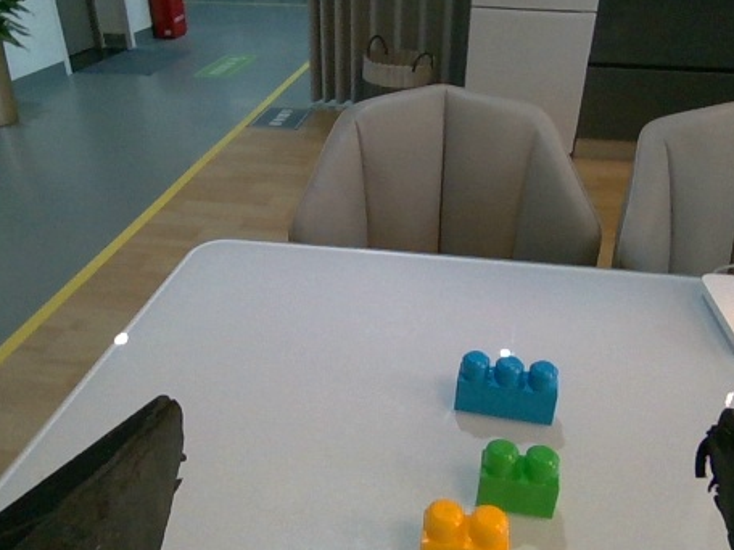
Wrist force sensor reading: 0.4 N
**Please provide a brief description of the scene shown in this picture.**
The picture shows three toy building blocks, coloured blue, green and orange, on a glossy white table with upholstered chairs behind it.

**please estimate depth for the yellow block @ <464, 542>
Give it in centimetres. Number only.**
44.5

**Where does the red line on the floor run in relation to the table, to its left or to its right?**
To its left, but the line is yellow.

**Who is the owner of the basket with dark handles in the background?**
The owner of the basket cannot be determined from the photo.

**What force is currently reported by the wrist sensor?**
0.4 N

